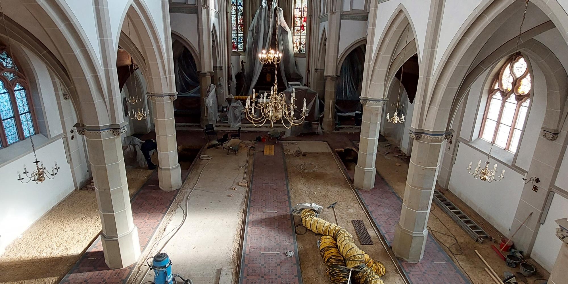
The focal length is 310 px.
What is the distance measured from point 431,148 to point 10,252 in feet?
34.0

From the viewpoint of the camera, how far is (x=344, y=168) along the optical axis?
12.9m

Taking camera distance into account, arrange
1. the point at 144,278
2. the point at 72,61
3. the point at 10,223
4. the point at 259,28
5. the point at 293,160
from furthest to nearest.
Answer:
the point at 259,28 > the point at 293,160 > the point at 10,223 > the point at 144,278 > the point at 72,61

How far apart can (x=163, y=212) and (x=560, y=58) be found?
11.1 meters

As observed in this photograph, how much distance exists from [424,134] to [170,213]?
741cm

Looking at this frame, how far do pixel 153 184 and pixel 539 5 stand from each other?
11.3m

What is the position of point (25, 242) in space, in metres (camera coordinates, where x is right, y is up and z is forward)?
(-6.74, -2.61, 7.96)

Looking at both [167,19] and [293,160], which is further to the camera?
[293,160]

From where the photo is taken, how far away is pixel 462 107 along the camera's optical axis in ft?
34.0

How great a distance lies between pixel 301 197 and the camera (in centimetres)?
1055

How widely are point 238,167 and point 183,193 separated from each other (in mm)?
2765

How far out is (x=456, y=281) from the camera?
22.6 ft

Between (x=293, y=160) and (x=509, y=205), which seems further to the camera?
(x=293, y=160)

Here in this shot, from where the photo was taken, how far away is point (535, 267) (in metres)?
7.48

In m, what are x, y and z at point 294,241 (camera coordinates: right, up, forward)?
(0.27, -2.63, 8.08)

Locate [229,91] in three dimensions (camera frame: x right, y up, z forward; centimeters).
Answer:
(-421, 384, 2339)

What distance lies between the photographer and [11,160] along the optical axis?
26.4 feet

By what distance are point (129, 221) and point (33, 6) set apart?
4.59 meters

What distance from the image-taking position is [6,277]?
6723mm

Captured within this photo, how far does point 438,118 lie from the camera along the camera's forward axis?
6414 millimetres

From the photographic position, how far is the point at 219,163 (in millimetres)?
13148

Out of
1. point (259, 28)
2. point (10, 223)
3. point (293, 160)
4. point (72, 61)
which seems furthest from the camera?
point (259, 28)

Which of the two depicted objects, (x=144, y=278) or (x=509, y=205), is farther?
(x=509, y=205)
